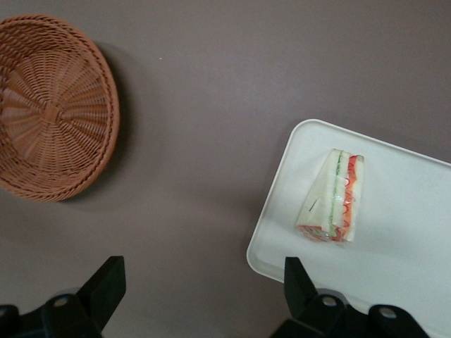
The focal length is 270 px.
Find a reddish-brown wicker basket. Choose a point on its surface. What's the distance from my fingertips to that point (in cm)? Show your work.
Where the fingertips would meet: pixel (207, 260), depth: about 16.3 cm
Reddish-brown wicker basket: pixel (60, 103), depth: about 46.2 cm
Ahead = object depth - fingertip depth = 46.2 - 16.3 = 29.9 cm
Right of the fingertips: about -27.2 cm
Down from the fingertips: about -17.0 cm
Distance = sqrt(ahead^2 + right^2 + down^2) = sqrt(29.9^2 + (-27.2)^2 + (-17.0)^2) = 43.9 cm
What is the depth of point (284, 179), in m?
0.44
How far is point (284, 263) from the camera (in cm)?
45.3
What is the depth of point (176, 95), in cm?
44.9
